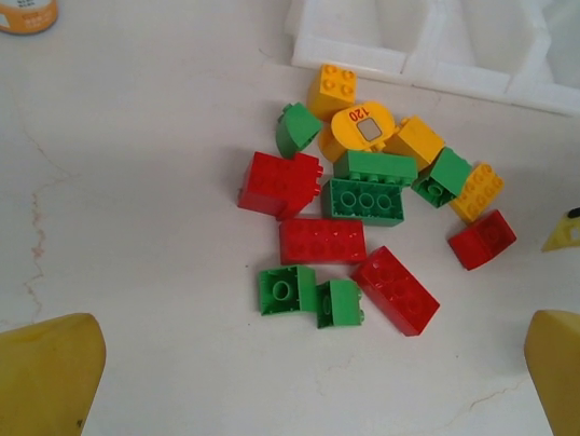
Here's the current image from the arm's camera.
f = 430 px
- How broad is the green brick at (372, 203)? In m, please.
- Just about 0.032 metres.
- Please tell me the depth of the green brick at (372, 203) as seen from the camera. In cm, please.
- Around 34.2 centimetres.
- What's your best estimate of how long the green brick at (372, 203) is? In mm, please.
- 68 millimetres.
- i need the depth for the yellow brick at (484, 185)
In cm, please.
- Around 40.8 centimetres.
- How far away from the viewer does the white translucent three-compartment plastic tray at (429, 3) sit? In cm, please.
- Depth: 37.5 centimetres.
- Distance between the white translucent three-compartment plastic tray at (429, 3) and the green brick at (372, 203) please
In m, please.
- 0.187 metres
